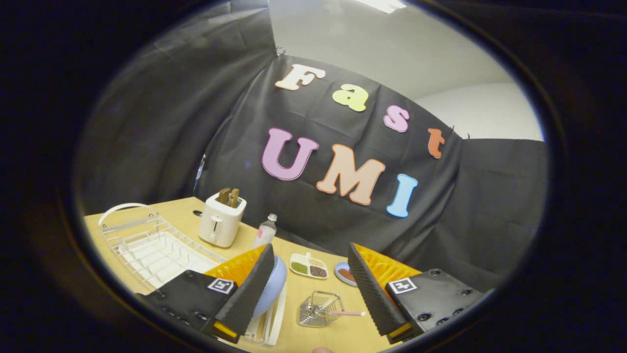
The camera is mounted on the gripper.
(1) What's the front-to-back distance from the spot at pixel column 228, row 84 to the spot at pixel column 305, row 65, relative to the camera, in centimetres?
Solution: around 25.7 cm
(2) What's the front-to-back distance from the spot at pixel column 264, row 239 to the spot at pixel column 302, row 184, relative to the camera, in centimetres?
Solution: around 40.9 cm
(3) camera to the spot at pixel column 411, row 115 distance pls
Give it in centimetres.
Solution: around 96.4 cm
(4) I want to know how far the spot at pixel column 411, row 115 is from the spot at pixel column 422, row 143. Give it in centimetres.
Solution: around 26.1 cm
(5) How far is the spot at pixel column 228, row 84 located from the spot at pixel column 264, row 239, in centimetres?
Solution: around 104.2 cm
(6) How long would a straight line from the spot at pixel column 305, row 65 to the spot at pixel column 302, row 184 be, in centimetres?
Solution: around 111.9 cm
